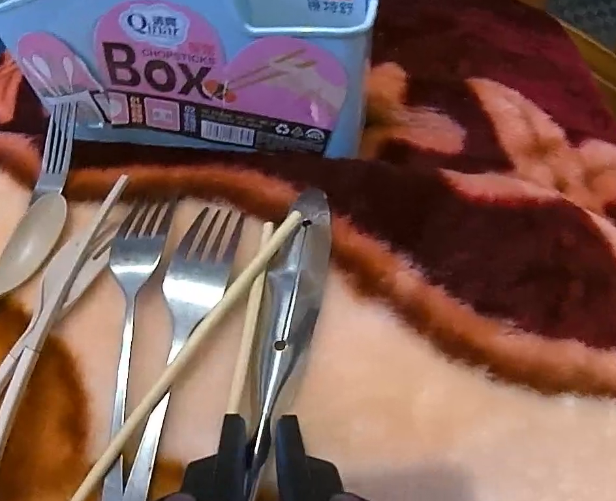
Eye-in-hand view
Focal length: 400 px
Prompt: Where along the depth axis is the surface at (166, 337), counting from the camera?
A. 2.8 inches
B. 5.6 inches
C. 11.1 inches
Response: B

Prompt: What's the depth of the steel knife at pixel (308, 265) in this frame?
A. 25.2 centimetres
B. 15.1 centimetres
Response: B

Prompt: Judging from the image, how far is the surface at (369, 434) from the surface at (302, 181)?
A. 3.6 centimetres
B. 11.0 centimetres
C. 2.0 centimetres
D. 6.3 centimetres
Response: B

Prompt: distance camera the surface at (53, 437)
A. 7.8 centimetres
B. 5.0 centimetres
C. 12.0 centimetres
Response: C

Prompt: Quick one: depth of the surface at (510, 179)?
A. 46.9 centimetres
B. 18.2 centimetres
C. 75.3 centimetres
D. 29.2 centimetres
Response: B

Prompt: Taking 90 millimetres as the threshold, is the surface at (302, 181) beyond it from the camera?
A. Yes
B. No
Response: A

